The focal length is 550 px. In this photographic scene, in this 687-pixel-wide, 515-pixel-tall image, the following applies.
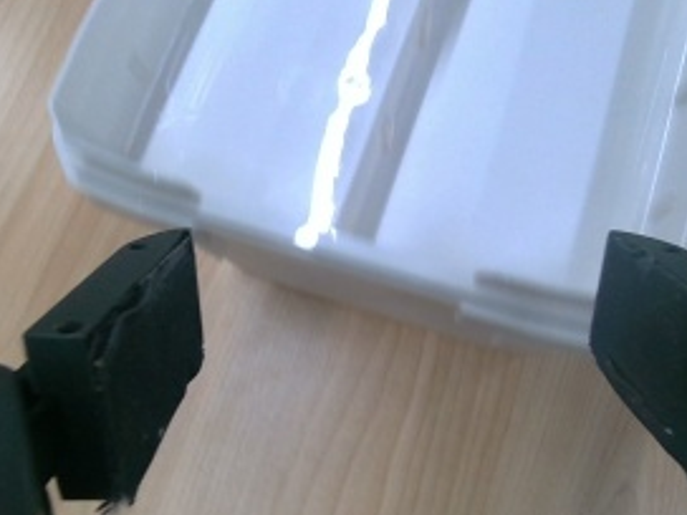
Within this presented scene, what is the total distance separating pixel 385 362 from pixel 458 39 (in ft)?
0.480

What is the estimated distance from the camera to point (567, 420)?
240 mm

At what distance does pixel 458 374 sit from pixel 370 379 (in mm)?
41

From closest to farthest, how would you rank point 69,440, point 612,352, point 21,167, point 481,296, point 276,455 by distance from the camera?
point 69,440
point 612,352
point 481,296
point 276,455
point 21,167

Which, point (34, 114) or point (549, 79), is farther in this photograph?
point (34, 114)

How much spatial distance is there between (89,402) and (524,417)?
213 millimetres

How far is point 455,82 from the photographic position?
0.227 m

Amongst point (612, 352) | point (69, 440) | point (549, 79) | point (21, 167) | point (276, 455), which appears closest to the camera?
point (69, 440)

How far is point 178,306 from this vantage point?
0.094 meters

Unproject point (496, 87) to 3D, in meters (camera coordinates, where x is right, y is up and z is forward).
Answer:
(0.063, 0.070, 0.224)

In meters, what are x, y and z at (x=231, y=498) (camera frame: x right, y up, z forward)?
(-0.051, -0.110, 0.248)

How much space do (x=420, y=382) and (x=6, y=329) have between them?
0.211 m

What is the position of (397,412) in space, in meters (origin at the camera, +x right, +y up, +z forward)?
(0.025, -0.071, 0.250)

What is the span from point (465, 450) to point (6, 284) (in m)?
0.247

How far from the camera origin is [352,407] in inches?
9.95

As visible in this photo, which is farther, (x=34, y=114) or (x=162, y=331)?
(x=34, y=114)

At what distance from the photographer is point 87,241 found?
0.292m

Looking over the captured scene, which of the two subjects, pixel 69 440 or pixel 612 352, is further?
pixel 612 352

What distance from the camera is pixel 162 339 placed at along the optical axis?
3.46 inches

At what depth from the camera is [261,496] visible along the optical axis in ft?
0.811

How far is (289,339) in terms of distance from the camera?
26.5 cm

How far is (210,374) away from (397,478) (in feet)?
0.329

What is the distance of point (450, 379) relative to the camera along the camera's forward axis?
25.1 centimetres
